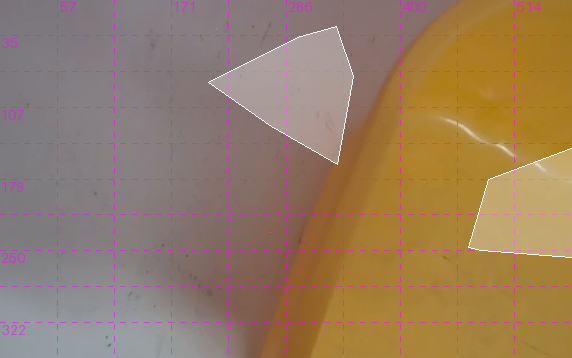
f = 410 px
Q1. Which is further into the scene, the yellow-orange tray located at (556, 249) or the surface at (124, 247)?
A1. The yellow-orange tray located at (556, 249)

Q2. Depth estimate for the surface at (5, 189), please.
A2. 5.1 inches

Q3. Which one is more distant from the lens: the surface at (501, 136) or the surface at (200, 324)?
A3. The surface at (501, 136)

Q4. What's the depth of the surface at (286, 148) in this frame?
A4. 5.9 inches

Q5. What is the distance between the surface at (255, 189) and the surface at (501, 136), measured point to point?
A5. 3.8 inches

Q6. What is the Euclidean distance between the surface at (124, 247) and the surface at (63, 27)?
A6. 2.8 inches

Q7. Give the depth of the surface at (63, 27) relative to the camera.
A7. 5.4 inches

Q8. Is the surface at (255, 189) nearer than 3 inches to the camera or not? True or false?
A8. False

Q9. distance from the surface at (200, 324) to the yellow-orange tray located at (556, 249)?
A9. 5.6 inches

